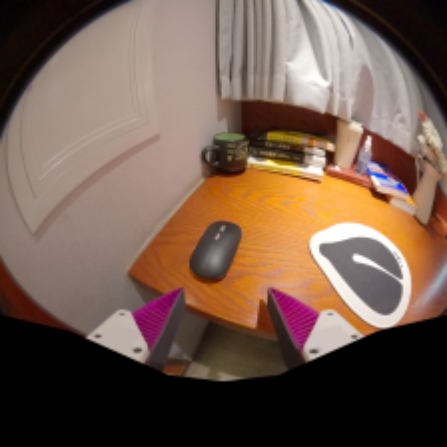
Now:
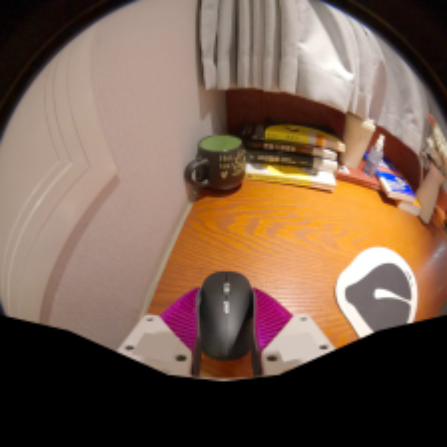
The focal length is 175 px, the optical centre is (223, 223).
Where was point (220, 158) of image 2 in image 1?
[227, 145]
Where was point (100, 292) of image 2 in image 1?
[129, 196]
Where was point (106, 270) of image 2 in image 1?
[138, 185]
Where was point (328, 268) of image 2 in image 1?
[305, 227]
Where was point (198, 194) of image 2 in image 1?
[210, 173]
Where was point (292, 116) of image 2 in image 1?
[295, 126]
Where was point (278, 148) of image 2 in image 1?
[276, 146]
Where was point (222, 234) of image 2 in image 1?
[223, 197]
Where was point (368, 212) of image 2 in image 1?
[353, 200]
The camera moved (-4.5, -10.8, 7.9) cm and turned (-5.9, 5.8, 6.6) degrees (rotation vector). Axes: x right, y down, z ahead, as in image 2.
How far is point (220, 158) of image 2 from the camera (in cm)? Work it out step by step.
Same point in image 1: (227, 145)
Lens distortion: too large to triangulate
Depth by eye ≈ 27.6 cm
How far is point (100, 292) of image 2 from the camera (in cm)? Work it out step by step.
Same point in image 1: (129, 196)
Lens distortion: too large to triangulate
Depth by eye ≈ 12.3 cm
